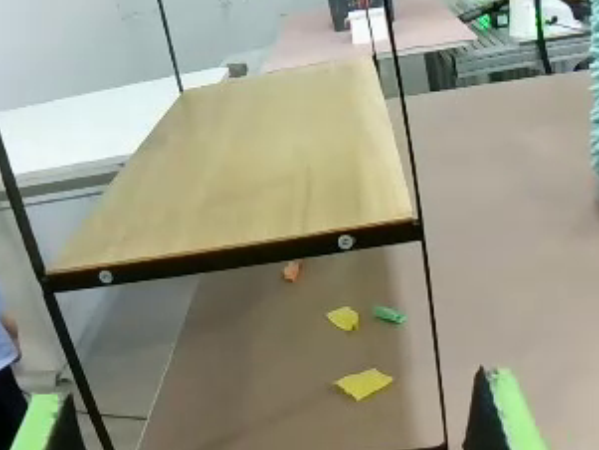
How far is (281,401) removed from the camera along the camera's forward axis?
50.1 cm

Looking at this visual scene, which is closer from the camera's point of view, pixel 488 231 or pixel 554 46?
pixel 488 231

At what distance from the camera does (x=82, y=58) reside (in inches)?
111.17

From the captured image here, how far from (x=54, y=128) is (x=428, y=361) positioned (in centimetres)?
115.4

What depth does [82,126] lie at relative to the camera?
1.415 meters

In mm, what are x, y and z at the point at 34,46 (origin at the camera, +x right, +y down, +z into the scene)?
(-946, -639, 2412)

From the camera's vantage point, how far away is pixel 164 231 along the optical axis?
1.288ft

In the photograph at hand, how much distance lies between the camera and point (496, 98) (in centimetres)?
103.3

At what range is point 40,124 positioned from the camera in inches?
60.20

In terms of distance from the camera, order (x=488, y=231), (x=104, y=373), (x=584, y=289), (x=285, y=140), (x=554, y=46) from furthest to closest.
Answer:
(x=104, y=373) > (x=554, y=46) > (x=488, y=231) > (x=584, y=289) > (x=285, y=140)

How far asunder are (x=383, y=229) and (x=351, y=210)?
0.025 meters

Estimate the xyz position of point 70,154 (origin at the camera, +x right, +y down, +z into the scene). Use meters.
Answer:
(-0.408, -0.125, 1.240)

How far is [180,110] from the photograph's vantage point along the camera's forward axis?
0.647m

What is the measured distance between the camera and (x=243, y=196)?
1.381 feet

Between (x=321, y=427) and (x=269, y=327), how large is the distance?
14.0 centimetres

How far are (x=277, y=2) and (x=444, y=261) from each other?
10.323 feet

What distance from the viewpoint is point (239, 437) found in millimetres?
471

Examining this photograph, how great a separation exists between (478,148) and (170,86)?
0.934 meters

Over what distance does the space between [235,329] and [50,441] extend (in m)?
0.481

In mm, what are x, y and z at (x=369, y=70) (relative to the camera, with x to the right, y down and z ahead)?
(65, -140, 650)

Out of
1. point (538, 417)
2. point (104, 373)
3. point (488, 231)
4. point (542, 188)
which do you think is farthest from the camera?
point (104, 373)

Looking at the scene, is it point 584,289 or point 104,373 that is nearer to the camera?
point 584,289

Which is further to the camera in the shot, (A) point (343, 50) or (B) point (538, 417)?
(A) point (343, 50)
